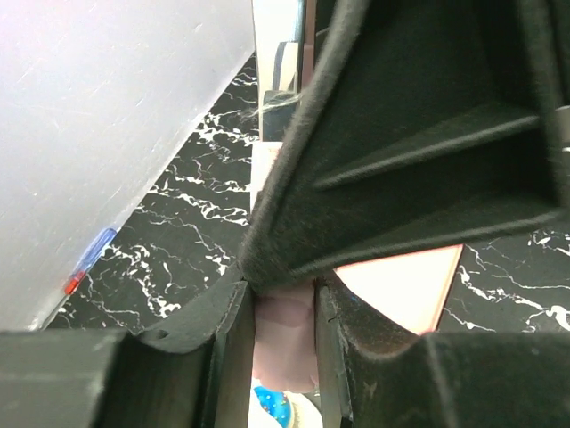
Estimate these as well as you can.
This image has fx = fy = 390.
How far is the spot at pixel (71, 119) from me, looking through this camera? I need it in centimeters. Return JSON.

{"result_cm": 54.4}

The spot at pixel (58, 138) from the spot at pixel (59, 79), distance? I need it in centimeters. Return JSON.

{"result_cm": 7.8}

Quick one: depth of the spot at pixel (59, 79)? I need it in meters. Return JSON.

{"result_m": 0.516}

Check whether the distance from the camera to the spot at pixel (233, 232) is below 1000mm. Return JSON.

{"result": true}

